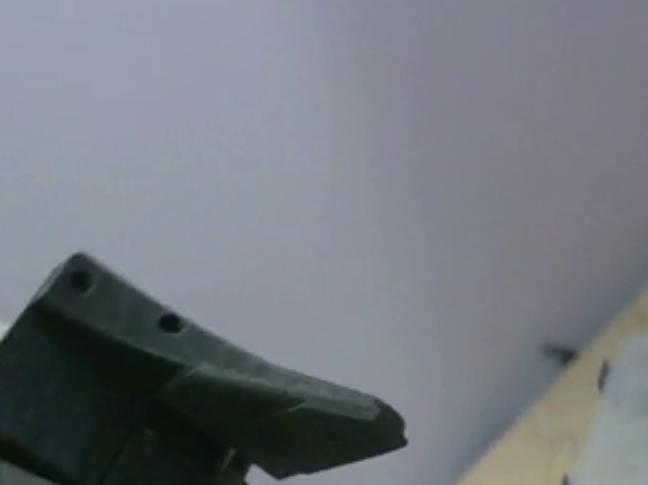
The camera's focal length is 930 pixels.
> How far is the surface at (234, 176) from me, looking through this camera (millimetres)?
Close to 763 millimetres.
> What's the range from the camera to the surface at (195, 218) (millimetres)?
Somewhere near 756 millimetres.
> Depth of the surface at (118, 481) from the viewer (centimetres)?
Around 27.0 centimetres.
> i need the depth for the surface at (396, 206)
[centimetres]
Its depth is about 81.1 centimetres.
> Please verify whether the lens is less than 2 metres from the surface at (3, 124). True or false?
true
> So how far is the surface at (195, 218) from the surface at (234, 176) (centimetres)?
The distance is about 4.7 centimetres.
